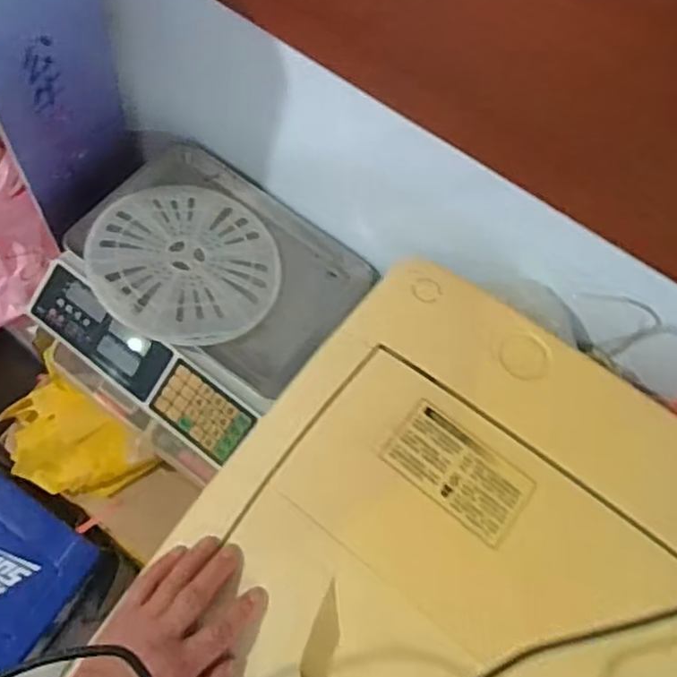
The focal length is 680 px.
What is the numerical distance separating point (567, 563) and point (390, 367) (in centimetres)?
18.9

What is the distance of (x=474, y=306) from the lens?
0.632m

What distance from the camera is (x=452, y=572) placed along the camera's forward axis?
54.6 cm

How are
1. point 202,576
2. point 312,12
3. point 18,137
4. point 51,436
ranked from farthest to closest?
point 51,436
point 18,137
point 312,12
point 202,576

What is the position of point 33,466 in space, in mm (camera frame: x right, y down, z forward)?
(-456, 191, 978)

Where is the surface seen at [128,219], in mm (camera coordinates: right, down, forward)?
(-260, -148, 806)

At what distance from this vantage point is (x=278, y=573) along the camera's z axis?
53.7 centimetres

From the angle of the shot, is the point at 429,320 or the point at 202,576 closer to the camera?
the point at 202,576

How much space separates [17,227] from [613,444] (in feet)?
2.409

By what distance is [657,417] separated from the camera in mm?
604

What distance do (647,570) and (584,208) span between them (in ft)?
0.922

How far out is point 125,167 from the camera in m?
0.924

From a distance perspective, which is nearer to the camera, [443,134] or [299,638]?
[299,638]

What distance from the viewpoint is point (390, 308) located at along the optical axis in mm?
621

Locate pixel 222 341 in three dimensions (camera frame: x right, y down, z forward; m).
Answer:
(-0.135, 0.002, 0.774)

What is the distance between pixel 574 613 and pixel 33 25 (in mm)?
689

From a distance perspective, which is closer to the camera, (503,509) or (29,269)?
(503,509)

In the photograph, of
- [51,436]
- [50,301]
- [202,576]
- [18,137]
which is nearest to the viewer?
[202,576]

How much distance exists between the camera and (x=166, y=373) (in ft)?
2.634

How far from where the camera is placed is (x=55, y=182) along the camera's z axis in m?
0.820

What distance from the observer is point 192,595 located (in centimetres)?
50.8

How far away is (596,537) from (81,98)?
0.681 meters

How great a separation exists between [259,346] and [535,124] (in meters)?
0.383
